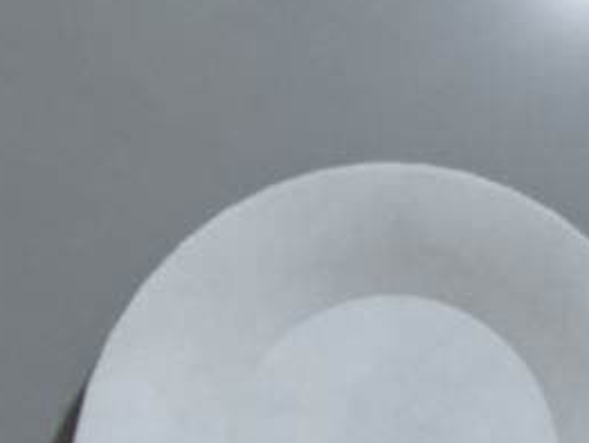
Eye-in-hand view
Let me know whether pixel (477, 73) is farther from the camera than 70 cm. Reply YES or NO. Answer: NO
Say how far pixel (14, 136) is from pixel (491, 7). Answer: 17.5 cm
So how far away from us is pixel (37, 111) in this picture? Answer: 32.1 cm
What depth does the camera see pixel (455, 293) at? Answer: 30.3 cm
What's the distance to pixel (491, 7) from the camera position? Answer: 34.0 cm
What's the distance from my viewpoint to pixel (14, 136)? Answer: 31.8 cm
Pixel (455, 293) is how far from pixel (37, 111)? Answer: 15.2 cm
